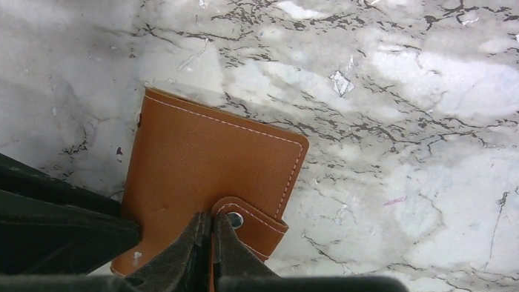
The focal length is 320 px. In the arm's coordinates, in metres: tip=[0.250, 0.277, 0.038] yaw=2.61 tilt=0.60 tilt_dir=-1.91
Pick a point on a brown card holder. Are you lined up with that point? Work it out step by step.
Brown card holder: pixel (216, 162)
Going straight down, the gripper lands at: (220, 202)
Gap right in the image: about 0.001 m
Gap up in the image: about 0.025 m
Image right, in the arm's axes = (cos(yaw), sin(yaw)) = (cos(2.61), sin(2.61)) = (-0.862, 0.507)
Image up, in the arm's axes = (-sin(yaw), cos(yaw)) = (-0.507, -0.862)
Move = gap right * image right + gap up * image up = 0.001 * (-0.862, 0.507) + 0.025 * (-0.507, -0.862) = (-0.014, -0.021) m
Goal = tip + move = (0.250, 0.277) + (-0.014, -0.021) = (0.236, 0.256) m
Length of the move = sqrt((-0.014)^2 + (-0.021)^2) = 0.025 m
Lined up (within 0.02 m)? 0.025 >= 0.02, so no
